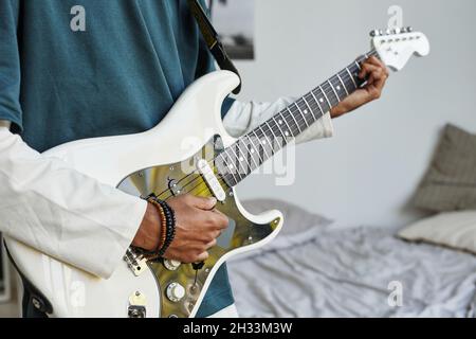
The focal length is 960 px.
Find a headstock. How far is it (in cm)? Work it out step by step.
Pixel: (399, 46)
Edges: (372, 46), (428, 46)
Span in the image = 428 − 372 = 56 px
Actual span ≈ 13.0 cm
Depth = focal length × actual span ÷ span in the image = 960 × 13.0 ÷ 56 = 222.9 cm
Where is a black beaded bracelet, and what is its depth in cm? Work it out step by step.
Pixel: (169, 227)
Edges: (163, 255), (167, 203)
Span in the image = √((167 − 163)² + (255 − 203)²) = 52 px
Actual span ≈ 9.2 cm
Depth = focal length × actual span ÷ span in the image = 960 × 9.2 ÷ 52 = 169.8 cm
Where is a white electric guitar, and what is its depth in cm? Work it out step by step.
Pixel: (186, 172)
Edges: (40, 308), (408, 29)
Span in the image = √((408 − 40)² + (308 − 29)²) = 462 px
Actual span ≈ 87.3 cm
Depth = focal length × actual span ÷ span in the image = 960 × 87.3 ÷ 462 = 181.4 cm
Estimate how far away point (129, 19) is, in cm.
176.5
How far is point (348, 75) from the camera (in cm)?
212.9
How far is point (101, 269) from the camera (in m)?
1.66
